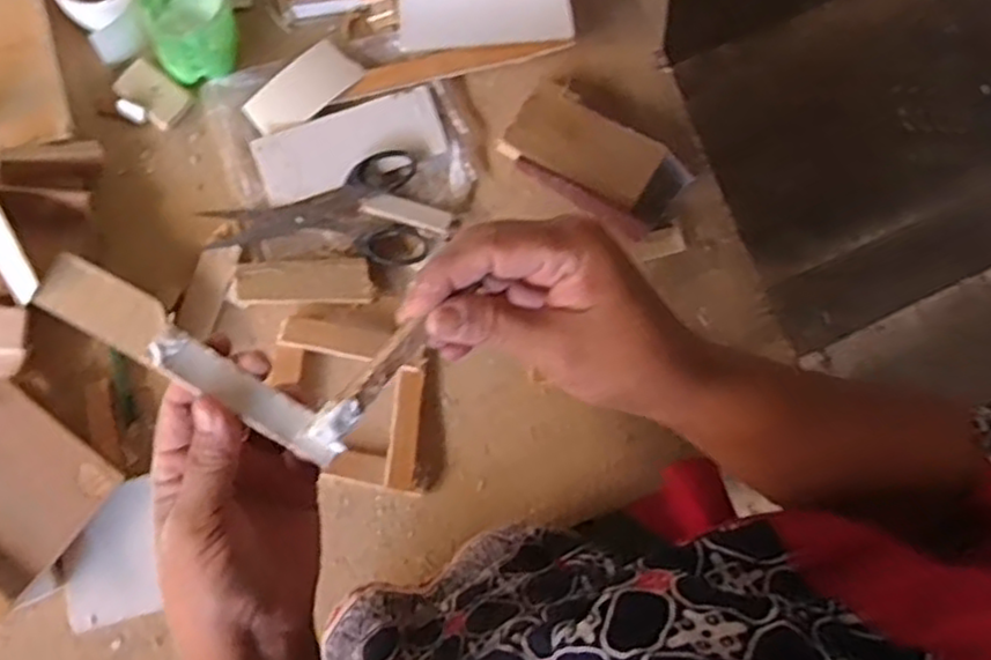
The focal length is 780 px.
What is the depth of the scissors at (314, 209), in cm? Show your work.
Edges: (206, 247), (414, 174)
True span across the view ≈ 15.0 cm
Apparent span = √((414 - 206)² + (247 - 174)²) = 220 px
Depth = focal length · true span / apparent span = 780 · 15.0 / 220 = 53.2 cm
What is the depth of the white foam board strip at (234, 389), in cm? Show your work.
Edges: (154, 339), (338, 455)
True span across the view ≈ 9.2 cm
Apparent span = √((338 - 154)² + (455 - 339)²) = 218 px
Depth = focal length · true span / apparent span = 780 · 9.2 / 218 = 32.9 cm
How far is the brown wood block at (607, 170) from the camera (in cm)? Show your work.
Edges: (514, 115), (671, 217)
True span across the view ≈ 13.2 cm
Apparent span = √((671 - 514)² + (217 - 115)²) = 187 px
Depth = focal length · true span / apparent span = 780 · 13.2 / 187 = 55.1 cm
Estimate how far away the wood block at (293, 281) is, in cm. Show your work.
Edges: (229, 289), (375, 286)
True span across the view ≈ 9.7 cm
Apparent span = √((375 - 229)² + (289 - 286)²) = 146 px
Depth = focal length · true span / apparent span = 780 · 9.7 / 146 = 51.8 cm
